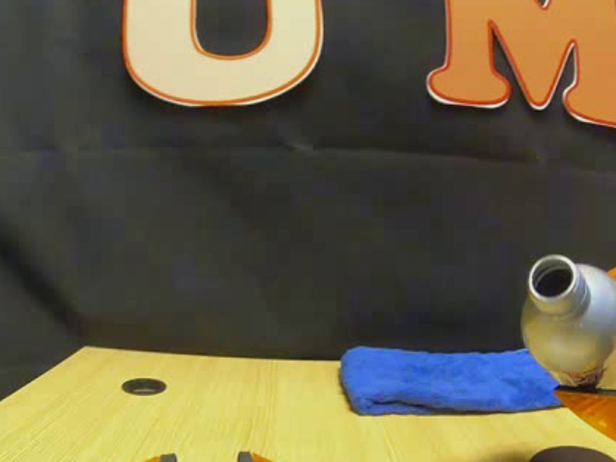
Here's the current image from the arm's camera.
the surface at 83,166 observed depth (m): 0.593
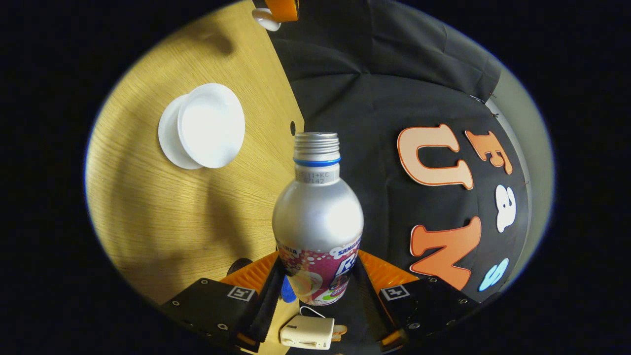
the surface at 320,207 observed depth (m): 0.082
